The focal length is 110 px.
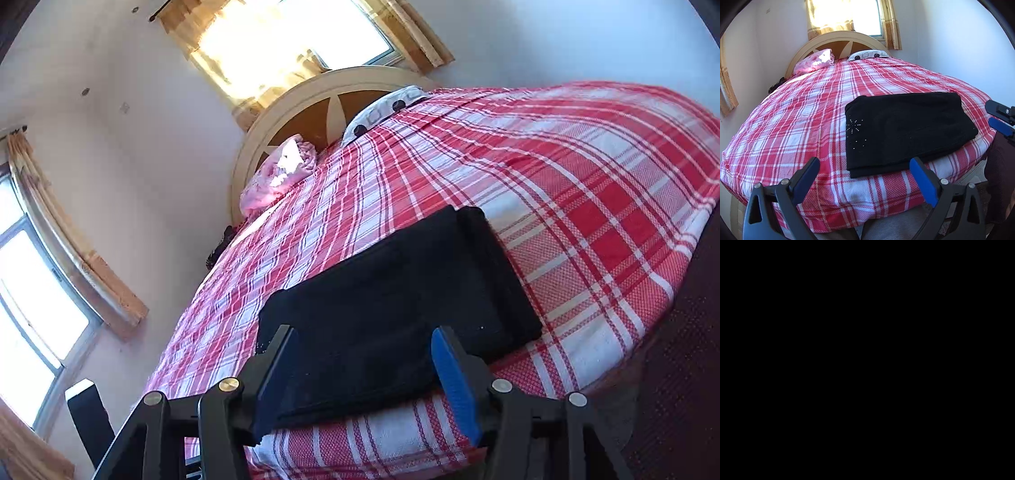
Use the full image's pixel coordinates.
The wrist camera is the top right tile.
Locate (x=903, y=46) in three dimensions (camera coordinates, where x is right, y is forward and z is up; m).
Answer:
(0.726, 1.616, 1.476)

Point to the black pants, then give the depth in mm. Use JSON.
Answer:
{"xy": [904, 133], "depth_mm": 194}

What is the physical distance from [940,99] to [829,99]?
0.377m

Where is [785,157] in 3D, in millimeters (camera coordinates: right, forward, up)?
(-192, 217, -75)

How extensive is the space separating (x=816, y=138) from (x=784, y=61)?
6.700 feet

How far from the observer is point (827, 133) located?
0.256 meters

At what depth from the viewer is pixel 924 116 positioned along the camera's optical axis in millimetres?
205

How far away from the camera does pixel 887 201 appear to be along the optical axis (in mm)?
155

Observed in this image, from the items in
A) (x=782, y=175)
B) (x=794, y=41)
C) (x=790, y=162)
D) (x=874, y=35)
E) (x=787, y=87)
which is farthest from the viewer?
(x=874, y=35)

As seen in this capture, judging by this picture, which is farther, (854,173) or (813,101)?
(813,101)

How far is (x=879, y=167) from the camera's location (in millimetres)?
169

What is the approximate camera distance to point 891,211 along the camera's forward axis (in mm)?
160

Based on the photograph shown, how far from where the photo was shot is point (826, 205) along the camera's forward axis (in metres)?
0.152

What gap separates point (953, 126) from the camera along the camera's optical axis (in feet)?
0.590

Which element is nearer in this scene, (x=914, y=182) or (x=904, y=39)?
(x=914, y=182)

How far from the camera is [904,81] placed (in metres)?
0.492

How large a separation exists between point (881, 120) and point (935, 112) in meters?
0.120

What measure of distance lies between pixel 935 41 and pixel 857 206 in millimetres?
2197
